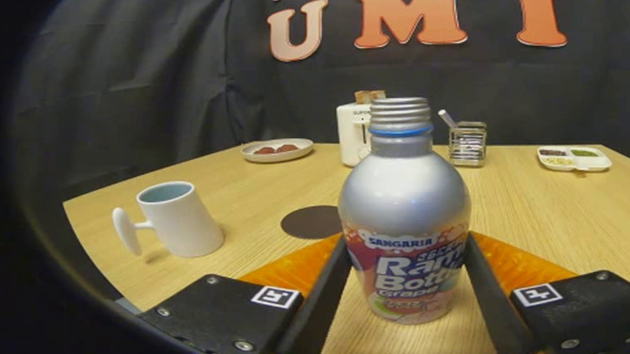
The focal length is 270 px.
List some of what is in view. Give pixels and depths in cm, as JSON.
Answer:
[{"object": "bottle", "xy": [405, 215], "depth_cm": 10.4}, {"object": "cup", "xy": [178, 219], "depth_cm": 25.6}, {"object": "tabletop", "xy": [610, 223], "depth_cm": 17.1}]

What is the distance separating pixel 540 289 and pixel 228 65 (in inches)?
50.23

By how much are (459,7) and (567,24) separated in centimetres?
37.7

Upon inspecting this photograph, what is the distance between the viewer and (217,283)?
0.097 m

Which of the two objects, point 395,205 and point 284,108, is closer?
point 395,205

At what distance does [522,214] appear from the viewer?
0.864 feet

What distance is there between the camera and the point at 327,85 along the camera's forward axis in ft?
3.085

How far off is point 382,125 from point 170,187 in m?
0.294

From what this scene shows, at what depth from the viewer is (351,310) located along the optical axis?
0.180 metres

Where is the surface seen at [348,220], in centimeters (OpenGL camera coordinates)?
(1.4, -2.3, -12.4)

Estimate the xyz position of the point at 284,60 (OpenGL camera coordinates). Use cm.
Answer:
(-14.8, 51.3, -100.0)

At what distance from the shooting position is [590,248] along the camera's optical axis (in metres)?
0.158

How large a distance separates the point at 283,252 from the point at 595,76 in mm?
995

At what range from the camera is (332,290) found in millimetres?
114

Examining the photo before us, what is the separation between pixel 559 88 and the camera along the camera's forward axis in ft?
1.772

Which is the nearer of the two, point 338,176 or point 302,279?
point 302,279

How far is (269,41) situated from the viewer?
1.025 meters

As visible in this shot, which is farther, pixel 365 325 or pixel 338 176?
pixel 338 176
